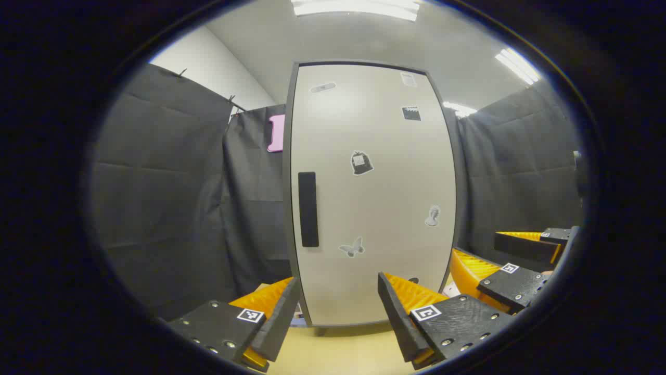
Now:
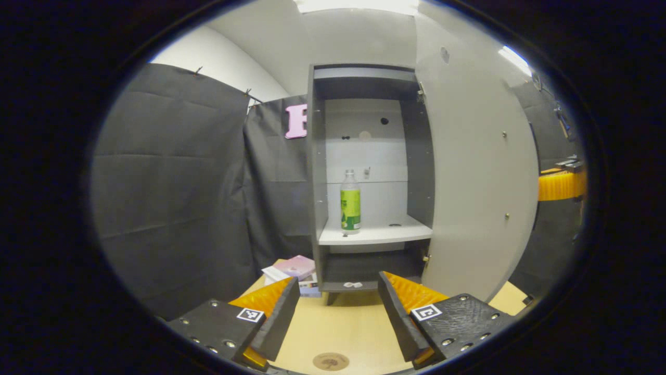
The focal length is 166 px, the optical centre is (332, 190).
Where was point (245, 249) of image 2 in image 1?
[226, 271]
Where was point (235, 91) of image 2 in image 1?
[218, 97]
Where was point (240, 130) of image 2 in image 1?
[220, 141]
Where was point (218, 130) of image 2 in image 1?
[196, 141]
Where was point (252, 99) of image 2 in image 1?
[235, 106]
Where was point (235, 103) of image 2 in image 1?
[216, 111]
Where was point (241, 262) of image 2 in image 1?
[222, 284]
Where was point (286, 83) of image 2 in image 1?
[273, 91]
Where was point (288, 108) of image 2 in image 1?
[272, 118]
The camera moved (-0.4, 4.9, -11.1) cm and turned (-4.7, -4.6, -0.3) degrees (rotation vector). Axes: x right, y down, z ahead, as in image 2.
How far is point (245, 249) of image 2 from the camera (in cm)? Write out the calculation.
Match in image 1: (226, 271)
Lens distortion: too large to triangulate
Depth ≈ 97.9 cm
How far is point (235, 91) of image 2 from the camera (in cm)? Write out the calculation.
Match in image 1: (218, 97)
Lens distortion: too large to triangulate
Depth ≈ 95.2 cm
